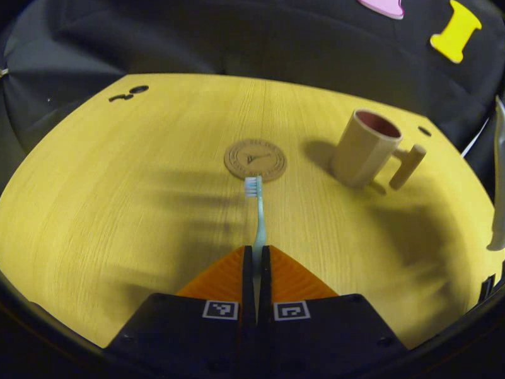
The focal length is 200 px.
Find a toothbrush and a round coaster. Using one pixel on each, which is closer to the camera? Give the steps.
Toothbrush: pixel (252, 183), depth ≈ 17.4 cm
Round coaster: pixel (255, 157), depth ≈ 29.4 cm
Comparison: 17.4 < 29.4
Closer to the camera: toothbrush
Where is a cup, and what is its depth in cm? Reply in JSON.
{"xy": [367, 147], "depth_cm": 21.6}
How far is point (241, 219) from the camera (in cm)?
21.0
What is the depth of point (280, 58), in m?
0.472
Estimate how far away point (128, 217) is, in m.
0.182
